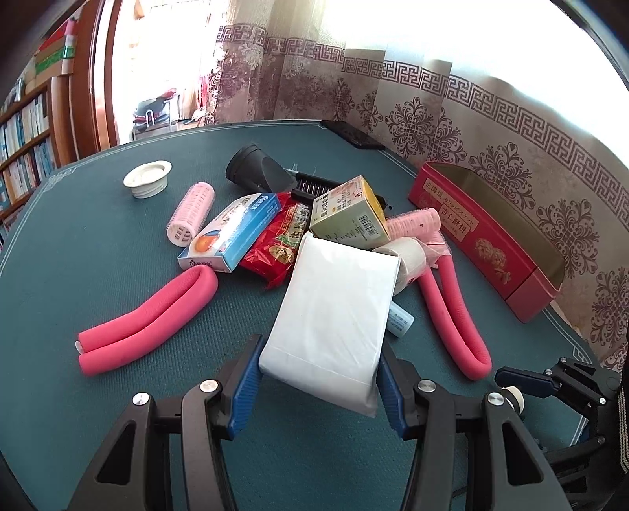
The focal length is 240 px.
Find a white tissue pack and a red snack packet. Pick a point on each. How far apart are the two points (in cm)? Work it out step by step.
White tissue pack: pixel (324, 343), depth ≈ 10.1 cm
Red snack packet: pixel (271, 256), depth ≈ 16.9 cm
Gap across the image ≈ 5.6 cm
Depth gap = 16.9 - 10.1 = 6.8 cm
Distance = √(gap across the image² + depth gap²) = √(5.6² + 6.8²) = 8.8 cm
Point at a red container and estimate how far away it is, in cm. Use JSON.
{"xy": [505, 245], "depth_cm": 20.7}
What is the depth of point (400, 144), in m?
0.442
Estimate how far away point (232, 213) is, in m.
0.191
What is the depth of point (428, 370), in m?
0.155
